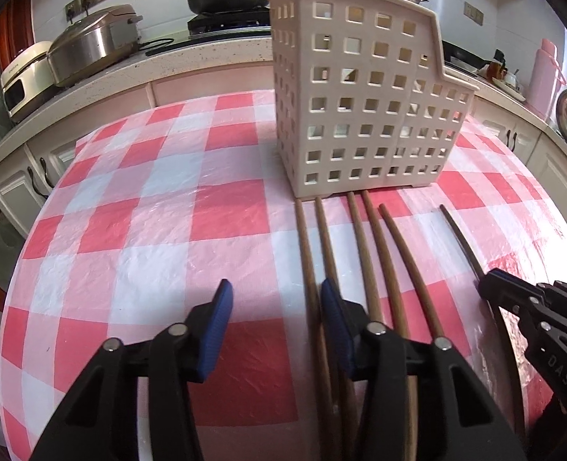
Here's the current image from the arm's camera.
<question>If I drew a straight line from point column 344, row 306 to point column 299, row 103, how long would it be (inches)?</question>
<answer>roughly 4.1 in</answer>
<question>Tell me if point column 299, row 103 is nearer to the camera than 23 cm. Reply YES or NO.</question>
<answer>YES</answer>
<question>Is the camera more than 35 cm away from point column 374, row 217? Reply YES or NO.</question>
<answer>NO</answer>
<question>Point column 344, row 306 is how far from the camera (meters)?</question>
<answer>roughly 0.095 m</answer>
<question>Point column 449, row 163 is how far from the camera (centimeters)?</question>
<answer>roughly 22.2 cm</answer>
